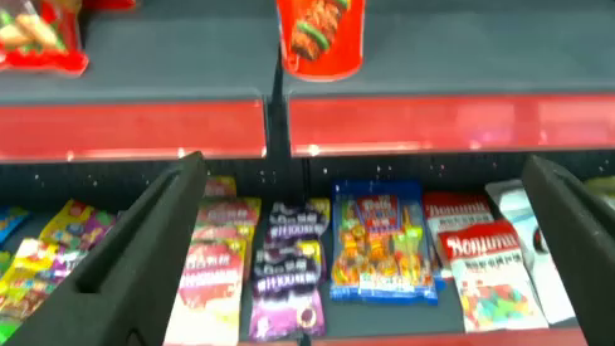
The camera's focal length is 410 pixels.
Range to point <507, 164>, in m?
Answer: around 0.736 m
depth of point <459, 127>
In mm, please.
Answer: around 299 mm
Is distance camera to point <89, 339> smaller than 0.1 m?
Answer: yes
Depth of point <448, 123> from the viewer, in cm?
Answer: around 29.8 cm
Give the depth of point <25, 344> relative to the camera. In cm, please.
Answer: around 7.0 cm
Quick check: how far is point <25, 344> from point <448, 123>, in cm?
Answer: around 28.1 cm
